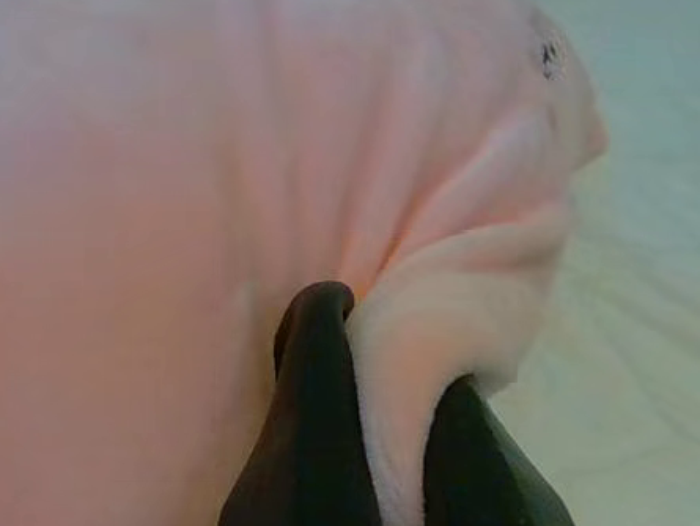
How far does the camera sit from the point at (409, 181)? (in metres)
0.123
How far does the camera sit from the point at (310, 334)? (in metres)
0.077
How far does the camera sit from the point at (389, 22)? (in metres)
0.145
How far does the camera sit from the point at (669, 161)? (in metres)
0.421
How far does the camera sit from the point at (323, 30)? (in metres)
0.138
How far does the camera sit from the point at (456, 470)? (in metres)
0.062
